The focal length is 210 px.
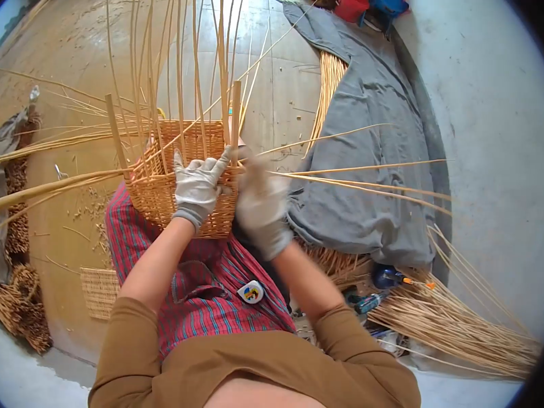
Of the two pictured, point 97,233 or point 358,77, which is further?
point 358,77

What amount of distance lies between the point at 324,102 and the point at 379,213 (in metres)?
0.59

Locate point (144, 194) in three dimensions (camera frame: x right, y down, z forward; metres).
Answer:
(-0.312, -0.023, 0.448)

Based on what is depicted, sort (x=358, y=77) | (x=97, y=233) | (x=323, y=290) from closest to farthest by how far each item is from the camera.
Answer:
(x=323, y=290) → (x=97, y=233) → (x=358, y=77)

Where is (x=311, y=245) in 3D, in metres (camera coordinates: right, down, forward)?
(0.151, 0.158, 0.780)

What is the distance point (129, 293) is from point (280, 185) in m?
0.70

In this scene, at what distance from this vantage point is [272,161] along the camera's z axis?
905mm

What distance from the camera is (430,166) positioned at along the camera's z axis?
111.7 centimetres

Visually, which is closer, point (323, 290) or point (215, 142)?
point (323, 290)

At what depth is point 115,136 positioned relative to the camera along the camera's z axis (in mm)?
327

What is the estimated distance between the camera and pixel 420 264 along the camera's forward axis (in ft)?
2.91

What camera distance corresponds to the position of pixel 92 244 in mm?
672

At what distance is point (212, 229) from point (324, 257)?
1.792 ft

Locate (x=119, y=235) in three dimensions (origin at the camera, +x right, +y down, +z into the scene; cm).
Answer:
(-36.4, 7.7, 40.3)

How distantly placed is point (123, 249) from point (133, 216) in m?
0.09

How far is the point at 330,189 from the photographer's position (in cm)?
79.9

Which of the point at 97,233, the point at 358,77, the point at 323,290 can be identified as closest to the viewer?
the point at 323,290

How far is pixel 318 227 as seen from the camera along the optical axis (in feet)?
2.52

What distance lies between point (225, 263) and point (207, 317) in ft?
0.49

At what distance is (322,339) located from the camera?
320 millimetres

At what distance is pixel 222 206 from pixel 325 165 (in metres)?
0.47

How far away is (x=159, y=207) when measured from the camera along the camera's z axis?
0.48 m

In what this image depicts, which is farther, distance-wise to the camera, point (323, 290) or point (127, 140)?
point (127, 140)
